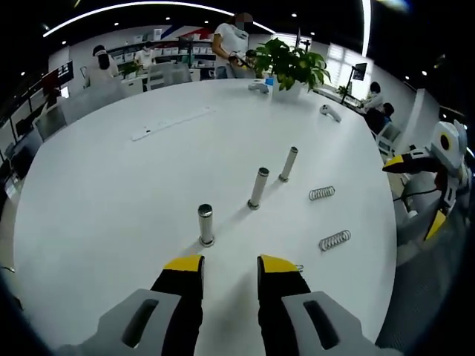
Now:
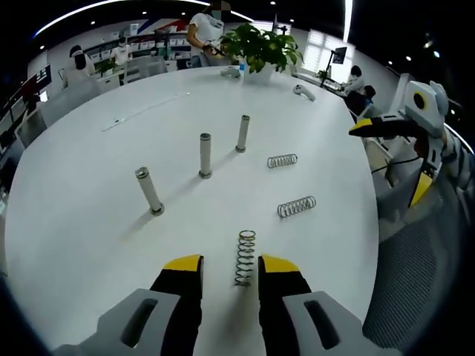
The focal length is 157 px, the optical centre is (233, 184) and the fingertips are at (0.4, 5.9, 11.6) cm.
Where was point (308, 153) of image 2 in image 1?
[341, 183]
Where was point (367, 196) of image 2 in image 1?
[389, 225]
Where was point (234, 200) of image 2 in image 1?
[282, 234]
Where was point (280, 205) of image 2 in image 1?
[322, 240]
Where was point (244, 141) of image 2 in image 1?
[289, 171]
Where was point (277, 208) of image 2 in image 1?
[319, 242]
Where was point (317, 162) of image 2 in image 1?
[349, 192]
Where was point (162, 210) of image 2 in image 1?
[213, 241]
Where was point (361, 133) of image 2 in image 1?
[393, 169]
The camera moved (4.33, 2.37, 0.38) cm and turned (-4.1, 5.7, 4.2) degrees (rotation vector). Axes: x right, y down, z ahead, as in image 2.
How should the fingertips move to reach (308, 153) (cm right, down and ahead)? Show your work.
Same point in image 1: (341, 183)
Lens distortion: too large to triangulate
Estimated depth: about 26.7 cm
Right of the camera: about 14.2 cm
Down from the camera: about -5.7 cm
From the fingertips = (right, down, depth) - fingertips = (14.2, -5.7, 26.7) - (0.4, 5.9, 11.6) = (13.8, -11.6, 15.1) cm
Between the fingers? no
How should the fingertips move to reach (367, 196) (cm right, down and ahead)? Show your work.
Same point in image 1: (389, 225)
Lens distortion: too large to triangulate
Estimated depth: about 21.1 cm
Right of the camera: about 25.1 cm
Down from the camera: about 2.4 cm
From the fingertips = (right, down, depth) - fingertips = (25.1, 2.4, 21.1) - (0.4, 5.9, 11.6) = (24.7, -3.5, 9.5) cm
Between the fingers? no
